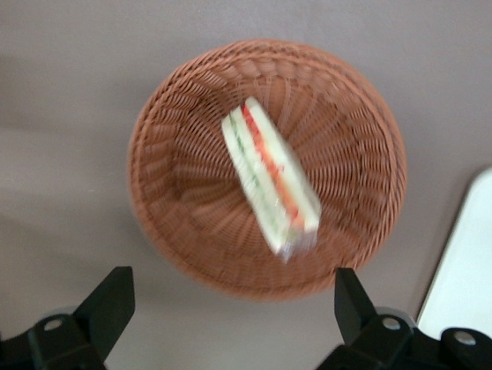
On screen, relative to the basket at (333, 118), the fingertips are lower.
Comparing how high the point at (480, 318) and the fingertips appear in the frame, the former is lower.
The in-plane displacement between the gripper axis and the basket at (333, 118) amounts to 92 millimetres right and 64 millimetres up.
